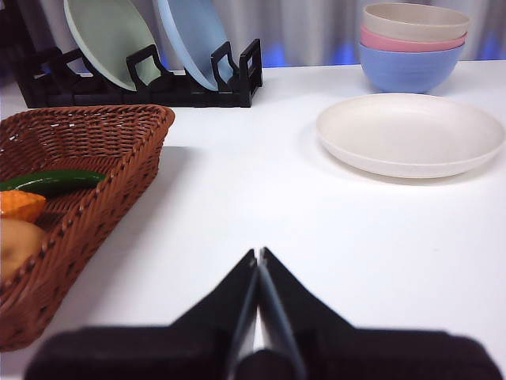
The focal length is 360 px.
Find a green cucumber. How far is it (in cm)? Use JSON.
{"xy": [50, 182], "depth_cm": 33.8}
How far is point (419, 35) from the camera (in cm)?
46.8
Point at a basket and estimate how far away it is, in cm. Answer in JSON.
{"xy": [115, 140], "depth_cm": 41.4}
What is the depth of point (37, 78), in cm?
64.0
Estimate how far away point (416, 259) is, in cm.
27.3
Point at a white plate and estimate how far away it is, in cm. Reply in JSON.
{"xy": [394, 134], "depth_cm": 43.8}
